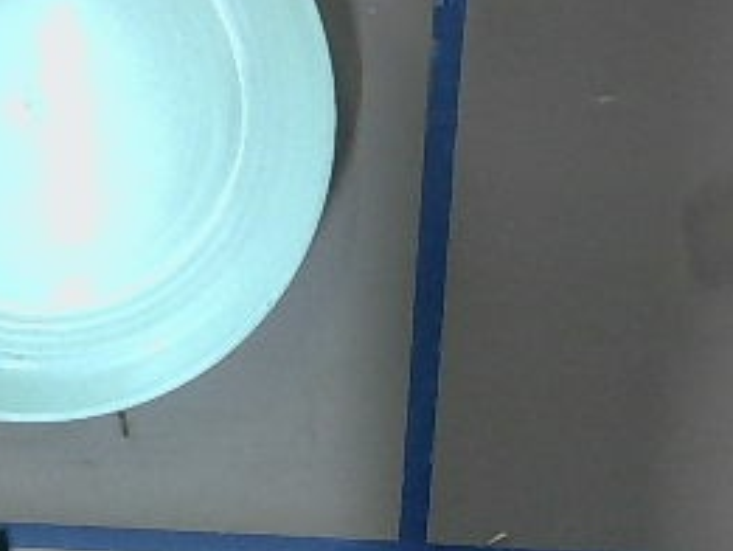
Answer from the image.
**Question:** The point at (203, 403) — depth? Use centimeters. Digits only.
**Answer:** 44.9

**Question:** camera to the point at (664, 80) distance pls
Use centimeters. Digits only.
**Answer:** 41.4

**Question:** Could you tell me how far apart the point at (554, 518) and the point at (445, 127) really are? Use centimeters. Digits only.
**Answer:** 14.4

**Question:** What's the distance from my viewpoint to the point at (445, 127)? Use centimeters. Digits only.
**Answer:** 41.9

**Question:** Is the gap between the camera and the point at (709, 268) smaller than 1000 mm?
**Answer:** yes

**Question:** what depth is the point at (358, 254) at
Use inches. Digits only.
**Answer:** 17.0

